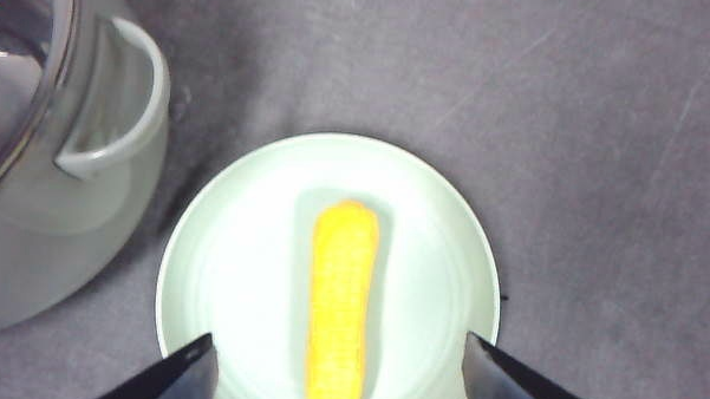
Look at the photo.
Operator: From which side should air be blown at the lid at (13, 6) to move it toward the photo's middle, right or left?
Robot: Left.
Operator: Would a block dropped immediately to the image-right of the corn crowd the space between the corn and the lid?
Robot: No.
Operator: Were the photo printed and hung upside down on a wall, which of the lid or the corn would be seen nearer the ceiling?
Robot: The corn.
